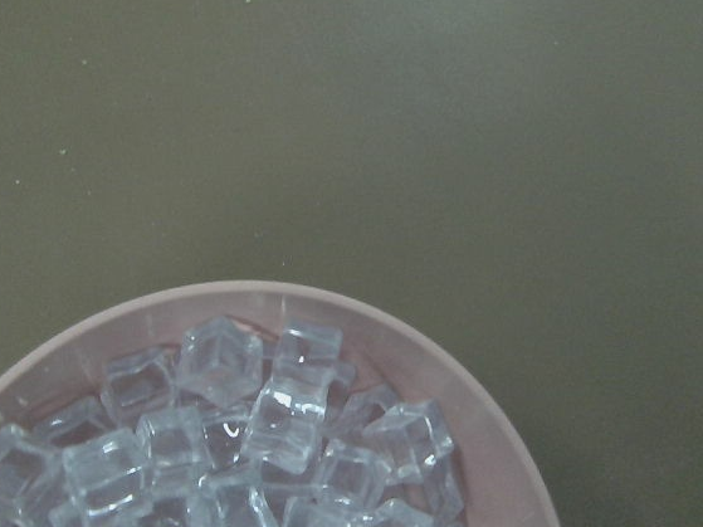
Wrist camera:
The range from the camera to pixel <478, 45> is 34.0 centimeters.
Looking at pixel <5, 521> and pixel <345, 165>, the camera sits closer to pixel <5, 521>.
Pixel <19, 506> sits 18.0 centimeters from the camera.
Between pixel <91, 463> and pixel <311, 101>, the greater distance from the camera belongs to pixel <311, 101>.
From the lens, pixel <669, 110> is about 34.8 centimeters away.
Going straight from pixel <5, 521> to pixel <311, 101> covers 23.3 centimeters.
